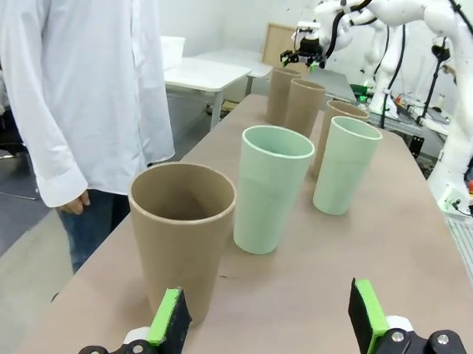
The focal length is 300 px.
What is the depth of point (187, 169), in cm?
26.9
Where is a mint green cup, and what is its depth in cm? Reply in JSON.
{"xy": [273, 191], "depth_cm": 34.5}
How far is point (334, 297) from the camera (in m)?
0.365
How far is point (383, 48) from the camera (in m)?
2.110
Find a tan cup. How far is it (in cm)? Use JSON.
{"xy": [182, 202], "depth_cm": 28.0}
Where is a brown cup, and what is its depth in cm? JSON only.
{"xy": [306, 96], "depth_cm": 65.9}
